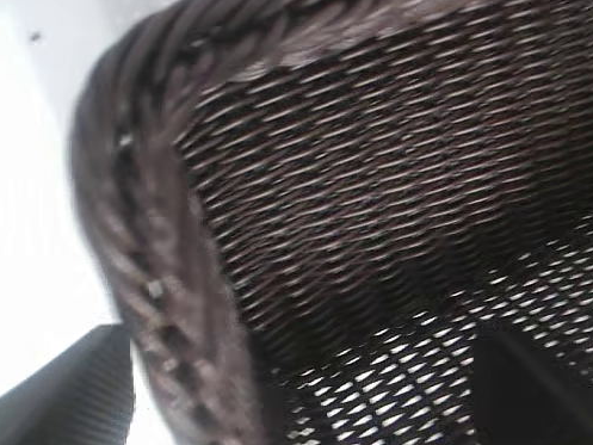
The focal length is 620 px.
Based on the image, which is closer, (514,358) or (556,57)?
(514,358)

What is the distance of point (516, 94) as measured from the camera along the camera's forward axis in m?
0.251

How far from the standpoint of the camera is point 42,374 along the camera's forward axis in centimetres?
9.4

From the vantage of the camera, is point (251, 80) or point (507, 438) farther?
point (251, 80)

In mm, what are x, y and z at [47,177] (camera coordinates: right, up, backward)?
(-78, 14, -196)

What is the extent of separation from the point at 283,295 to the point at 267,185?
4.5 cm

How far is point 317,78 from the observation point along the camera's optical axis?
22.0 cm

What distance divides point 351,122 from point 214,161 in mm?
54

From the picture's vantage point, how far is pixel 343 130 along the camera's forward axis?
0.749ft

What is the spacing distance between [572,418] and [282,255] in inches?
6.08

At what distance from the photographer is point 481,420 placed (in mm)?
118

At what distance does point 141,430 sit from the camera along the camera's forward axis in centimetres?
22.8

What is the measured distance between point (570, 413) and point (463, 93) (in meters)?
0.176

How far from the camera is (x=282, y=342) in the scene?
246mm

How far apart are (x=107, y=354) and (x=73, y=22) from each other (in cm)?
12.1

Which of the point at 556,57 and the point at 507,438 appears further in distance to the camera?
the point at 556,57

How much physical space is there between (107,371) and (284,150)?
132 millimetres

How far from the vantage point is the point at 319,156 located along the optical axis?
0.228m

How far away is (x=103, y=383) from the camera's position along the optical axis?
101 millimetres

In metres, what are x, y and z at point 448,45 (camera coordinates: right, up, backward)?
(0.058, 0.067, -0.234)

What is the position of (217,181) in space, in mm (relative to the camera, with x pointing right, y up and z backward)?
(-28, 14, -217)
